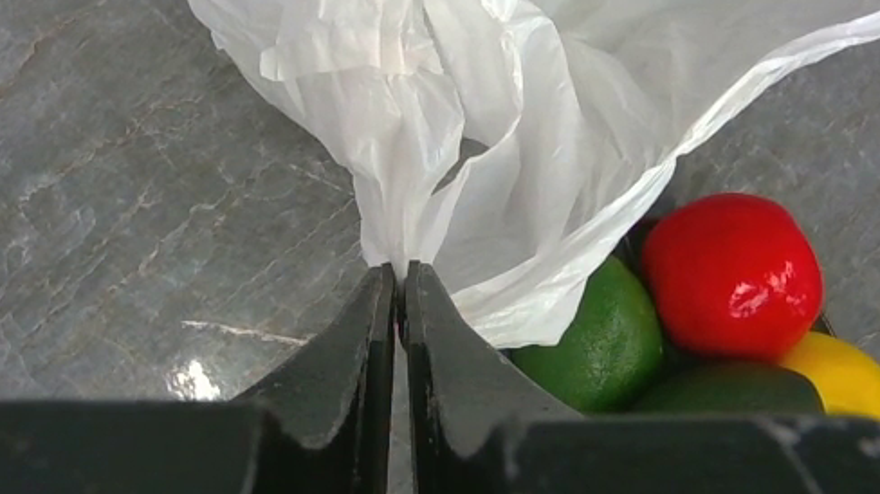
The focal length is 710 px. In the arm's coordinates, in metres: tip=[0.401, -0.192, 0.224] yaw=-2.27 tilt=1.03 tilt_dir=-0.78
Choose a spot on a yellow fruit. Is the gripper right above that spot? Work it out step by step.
Yellow fruit: pixel (855, 388)
Spot straight below the gripper: (349, 289)
Gap right in the picture: about 0.213 m
Gap up in the picture: about -0.044 m
Picture right, in the arm's axes = (cos(yaw), sin(yaw)) = (cos(-2.27), sin(-2.27)) = (-0.644, -0.765)
Picture up, in the arm's axes = (-sin(yaw), cos(yaw)) = (0.765, -0.644)
Move = gap right * picture right + gap up * picture up = 0.213 * (-0.644, -0.765) + (-0.044) * (0.765, -0.644) = (-0.171, -0.135) m
New position = tip + move = (0.401, -0.192) + (-0.171, -0.135) = (0.230, -0.327) m
Length of the move = sqrt((-0.171)^2 + (-0.135)^2) = 0.218 m
Lined up (within 0.02 m)? 0.218 >= 0.02, so no
